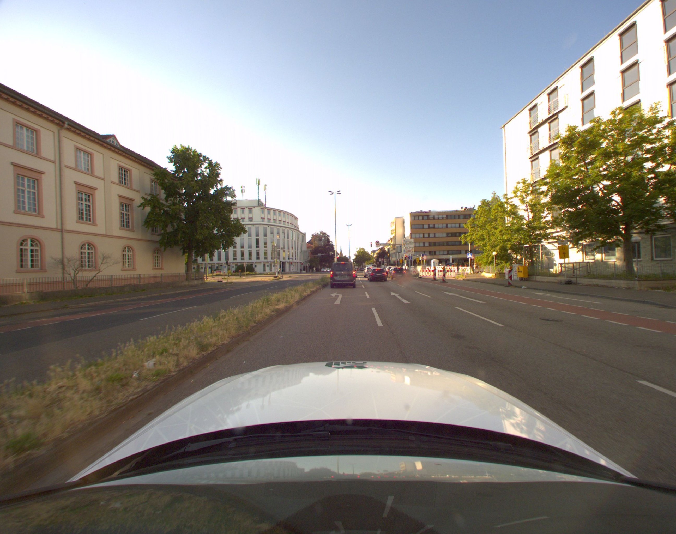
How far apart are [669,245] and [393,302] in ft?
65.1

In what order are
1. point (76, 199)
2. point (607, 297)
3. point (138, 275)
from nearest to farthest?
point (607, 297) < point (76, 199) < point (138, 275)

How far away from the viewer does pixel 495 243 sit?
89.3ft

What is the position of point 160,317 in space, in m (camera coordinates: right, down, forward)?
(-6.14, 1.72, 8.50)

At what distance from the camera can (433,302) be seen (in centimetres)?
1027

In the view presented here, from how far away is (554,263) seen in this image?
22079mm

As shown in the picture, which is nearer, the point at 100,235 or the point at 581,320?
the point at 581,320

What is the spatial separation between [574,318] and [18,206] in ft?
97.4

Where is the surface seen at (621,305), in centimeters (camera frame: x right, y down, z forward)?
(1035, 146, 938)

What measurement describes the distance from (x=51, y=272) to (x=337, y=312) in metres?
22.8

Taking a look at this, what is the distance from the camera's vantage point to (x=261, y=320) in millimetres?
6492

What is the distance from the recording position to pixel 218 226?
2691cm

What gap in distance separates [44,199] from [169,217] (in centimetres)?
841

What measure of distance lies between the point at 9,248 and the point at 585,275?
36.7 metres

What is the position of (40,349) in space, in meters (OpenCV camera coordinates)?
(-6.19, 1.69, 5.18)

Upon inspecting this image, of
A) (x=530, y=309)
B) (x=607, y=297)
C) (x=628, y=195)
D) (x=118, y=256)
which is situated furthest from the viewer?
(x=118, y=256)

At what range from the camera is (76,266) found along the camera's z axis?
19.7 metres

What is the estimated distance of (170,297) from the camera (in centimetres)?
1662

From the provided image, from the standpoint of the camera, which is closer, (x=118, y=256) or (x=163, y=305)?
(x=163, y=305)

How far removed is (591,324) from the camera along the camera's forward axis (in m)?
6.33

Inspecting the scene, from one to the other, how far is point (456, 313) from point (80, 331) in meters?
10.7

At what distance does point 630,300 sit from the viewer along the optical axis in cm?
1069

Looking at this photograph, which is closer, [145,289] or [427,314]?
[427,314]
